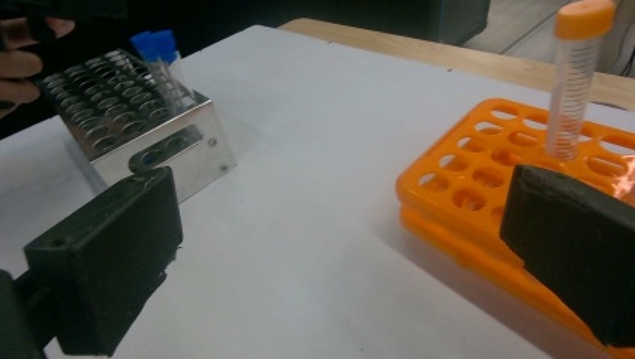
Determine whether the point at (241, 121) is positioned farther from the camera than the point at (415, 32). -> no
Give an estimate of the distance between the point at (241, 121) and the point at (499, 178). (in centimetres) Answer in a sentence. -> Measured point to point, the point at (241, 121) and the point at (499, 178) are 27.6 cm apart.
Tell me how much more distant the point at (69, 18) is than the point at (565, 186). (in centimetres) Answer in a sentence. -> Relative to the camera, the point at (69, 18) is deeper than the point at (565, 186) by 15.9 cm.
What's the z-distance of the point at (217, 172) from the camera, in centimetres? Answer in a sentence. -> The z-distance from the camera to the point at (217, 172) is 30.7 cm.
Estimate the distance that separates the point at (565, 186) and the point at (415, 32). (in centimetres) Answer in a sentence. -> The point at (415, 32) lies at a distance from the point at (565, 186) of about 158.8 cm.
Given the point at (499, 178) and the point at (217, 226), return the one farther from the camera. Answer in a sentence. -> Comparing how far the point at (499, 178) and the point at (217, 226) are from the camera, the farther is the point at (217, 226).
